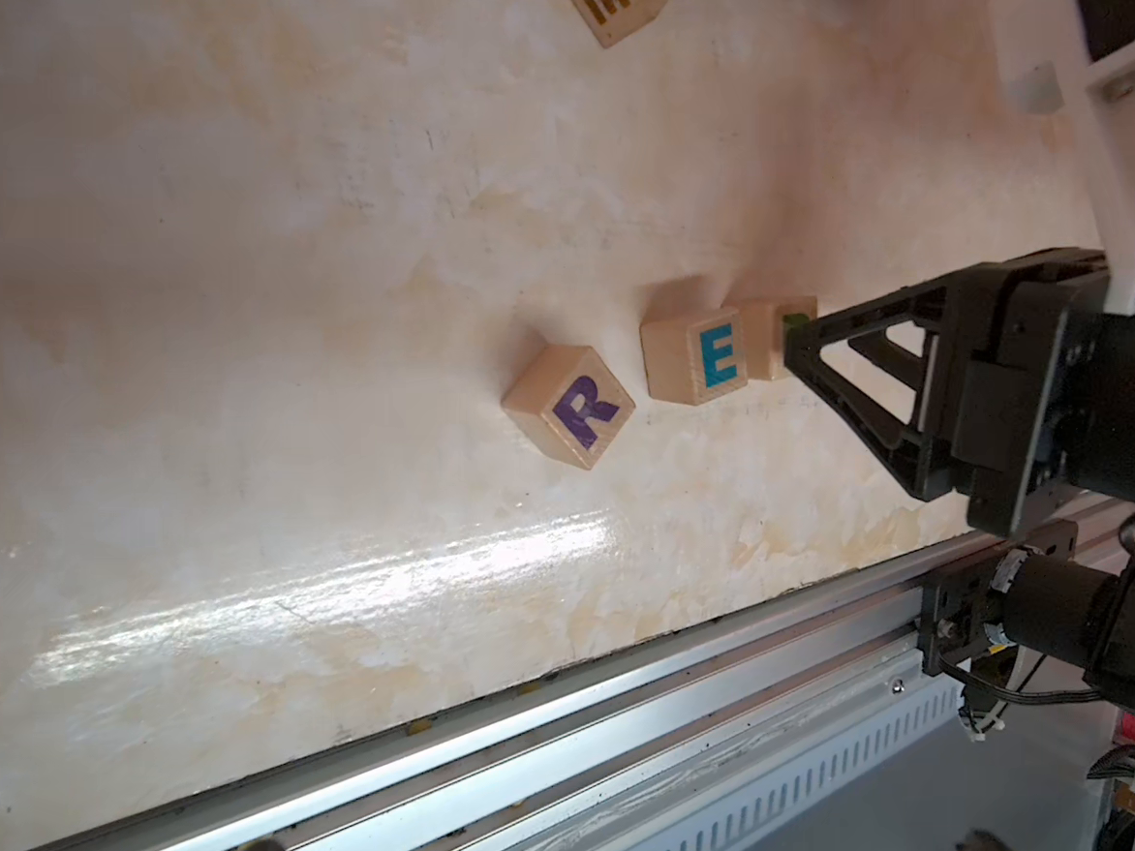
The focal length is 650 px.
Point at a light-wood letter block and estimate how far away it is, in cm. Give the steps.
Pixel: (567, 402)
Edge pixels: (527, 366), (613, 438)
Size in pixels = √((613 − 527)² + (438 − 366)²) = 112 px
Physical size ≈ 3.9 cm
Distance = focal length × physical size ÷ size in pixels = 650 × 3.9 ÷ 112 = 22.6 cm
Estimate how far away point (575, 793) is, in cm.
29.2
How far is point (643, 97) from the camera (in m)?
0.240
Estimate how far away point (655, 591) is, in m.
0.292
